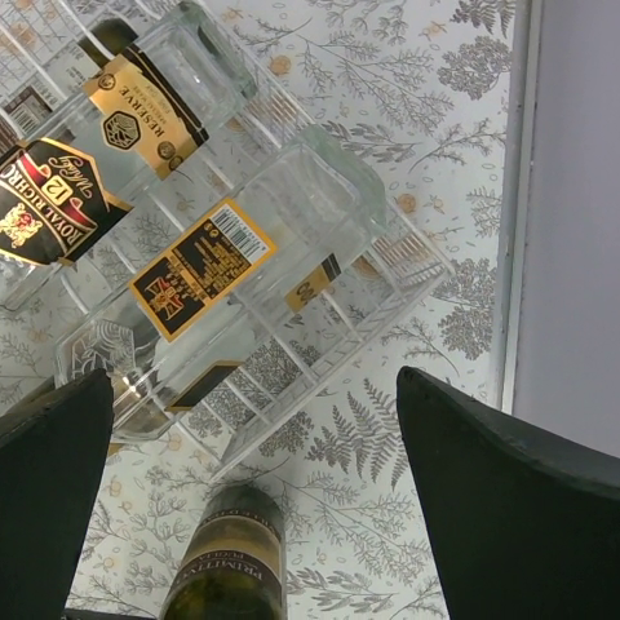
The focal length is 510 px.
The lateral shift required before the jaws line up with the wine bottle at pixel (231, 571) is 1.3 cm left.
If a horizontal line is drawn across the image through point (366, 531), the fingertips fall above it.
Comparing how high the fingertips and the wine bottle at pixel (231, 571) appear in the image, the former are higher.
